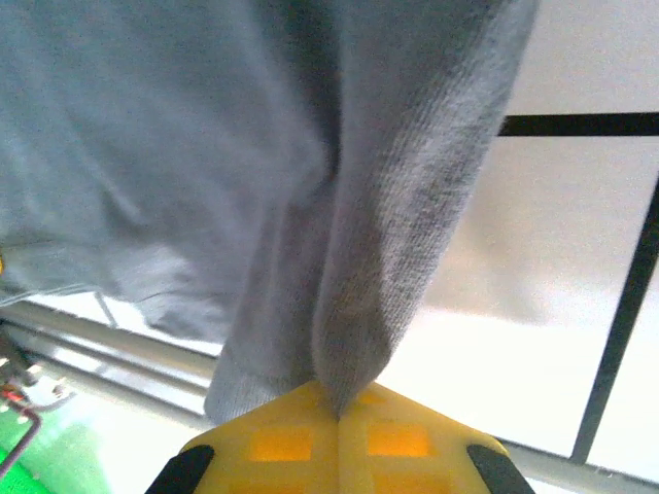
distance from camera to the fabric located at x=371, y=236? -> 7.8 cm
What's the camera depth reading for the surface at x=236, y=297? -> 12.6 cm
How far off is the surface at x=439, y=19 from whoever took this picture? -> 6.1 cm
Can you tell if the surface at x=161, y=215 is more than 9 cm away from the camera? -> yes
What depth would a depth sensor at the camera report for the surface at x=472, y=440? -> 6.3 cm
